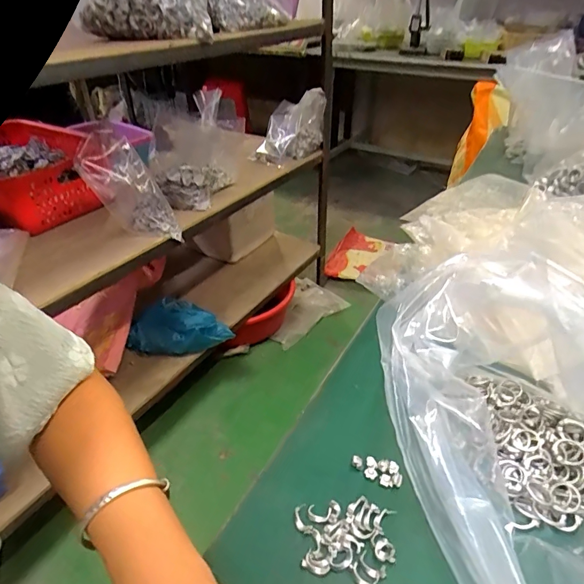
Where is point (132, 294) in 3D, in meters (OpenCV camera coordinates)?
(-0.476, 0.009, 1.243)

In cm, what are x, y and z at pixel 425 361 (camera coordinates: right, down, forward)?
(8.3, 4.3, 25.9)

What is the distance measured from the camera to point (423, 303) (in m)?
0.265

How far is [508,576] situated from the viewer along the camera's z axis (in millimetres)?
217

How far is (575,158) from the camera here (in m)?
0.729

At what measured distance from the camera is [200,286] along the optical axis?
1.479 meters

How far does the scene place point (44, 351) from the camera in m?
0.293

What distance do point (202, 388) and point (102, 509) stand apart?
42.55 inches

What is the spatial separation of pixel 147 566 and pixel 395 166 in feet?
8.013

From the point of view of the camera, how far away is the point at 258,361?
1408 mm

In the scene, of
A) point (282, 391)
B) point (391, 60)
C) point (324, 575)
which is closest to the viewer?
point (324, 575)

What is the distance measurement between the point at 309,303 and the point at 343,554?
4.472 ft

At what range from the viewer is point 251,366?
139.4 centimetres

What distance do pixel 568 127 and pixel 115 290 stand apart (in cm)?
118.6

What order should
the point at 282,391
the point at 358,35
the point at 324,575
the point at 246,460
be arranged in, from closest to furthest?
the point at 324,575
the point at 246,460
the point at 282,391
the point at 358,35

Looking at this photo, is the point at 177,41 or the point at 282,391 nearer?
the point at 177,41

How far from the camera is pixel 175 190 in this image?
3.314ft

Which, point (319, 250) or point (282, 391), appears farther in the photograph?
point (319, 250)

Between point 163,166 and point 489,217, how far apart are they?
0.743m

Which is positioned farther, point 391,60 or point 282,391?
point 391,60

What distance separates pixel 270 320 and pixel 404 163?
155.0cm

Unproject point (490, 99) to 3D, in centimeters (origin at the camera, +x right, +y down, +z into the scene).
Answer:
(50.0, -48.7, 105.2)

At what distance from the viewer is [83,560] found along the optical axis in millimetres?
915
